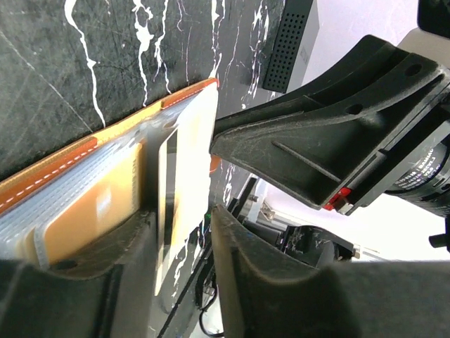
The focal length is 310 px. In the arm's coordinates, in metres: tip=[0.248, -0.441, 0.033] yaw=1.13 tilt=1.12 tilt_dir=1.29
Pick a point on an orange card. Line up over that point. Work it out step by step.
Orange card: pixel (86, 211)
Going straight down, the gripper lands at: (178, 206)
Offset right in the picture ≈ -0.049 m
Offset up in the picture ≈ 0.045 m
Picture right, in the arm's axes = (cos(yaw), sin(yaw)) = (cos(1.13), sin(1.13)) = (0.427, 0.904)
Picture up, in the arm's axes = (-sin(yaw), cos(yaw)) = (-0.904, 0.427)
Move = offset right * picture right + offset up * picture up = -0.049 * (0.427, 0.904) + 0.045 * (-0.904, 0.427) = (-0.062, -0.025) m
New position = tip + move = (0.248, -0.441) + (-0.062, -0.025) = (0.186, -0.466) m
Distance to move = sqrt((-0.062)^2 + (-0.025)^2) = 0.067 m
Lined up before the move (within 0.02 m)? 0.067 >= 0.02, so no
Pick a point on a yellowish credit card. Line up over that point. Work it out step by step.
Yellowish credit card: pixel (184, 162)
Going straight down, the gripper lands at: (178, 206)
Offset right in the picture ≈ 0.009 m
Offset up in the picture ≈ 0.020 m
Picture right, in the arm's axes = (cos(yaw), sin(yaw)) = (cos(1.13), sin(1.13)) = (0.427, 0.904)
Picture up, in the arm's axes = (-sin(yaw), cos(yaw)) = (-0.904, 0.427)
Move = offset right * picture right + offset up * picture up = 0.009 * (0.427, 0.904) + 0.020 * (-0.904, 0.427) = (-0.014, 0.017) m
New position = tip + move = (0.248, -0.441) + (-0.014, 0.017) = (0.234, -0.424) m
Distance to move = sqrt((-0.014)^2 + 0.017^2) = 0.022 m
Lined up before the move (within 0.02 m)? 0.022 >= 0.02, so no
